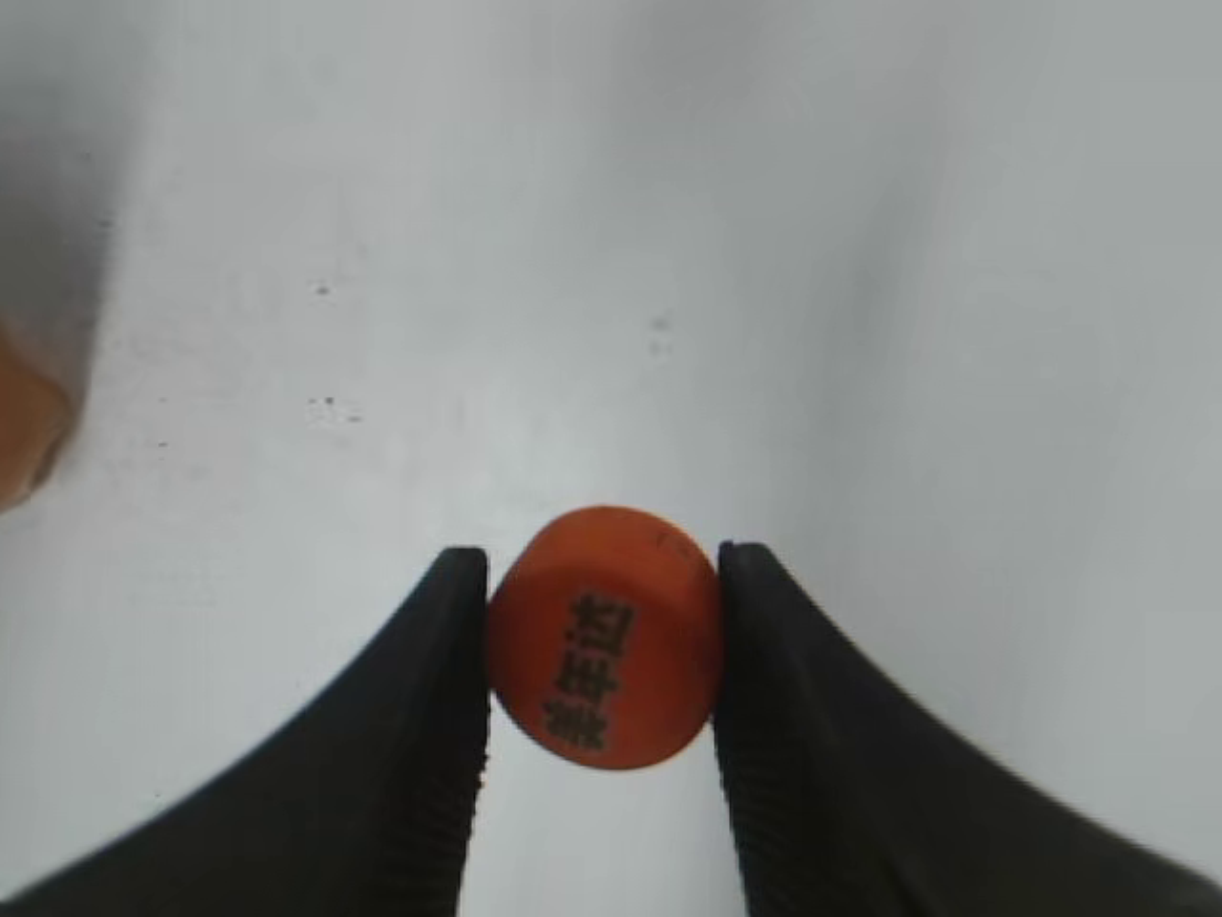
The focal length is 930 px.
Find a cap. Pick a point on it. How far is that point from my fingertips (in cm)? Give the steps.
Where the fingertips would meet: at (606, 620), depth ≈ 12.1 cm
Cap: at (606, 637), depth ≈ 11.0 cm
Ahead = object depth − fingertip depth = 11.0 − 12.1 = -1.1 cm
Right of the fingertips ≈ 0.0 cm
Down from the fingertips ≈ 0.0 cm
Straight-line distance = √(ahead² + right² + down²) = √((-1.1)² + 0.0² + 0.0²) = 1.1 cm
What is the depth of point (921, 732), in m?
0.077
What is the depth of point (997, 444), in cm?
31.0
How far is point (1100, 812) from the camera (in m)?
0.329
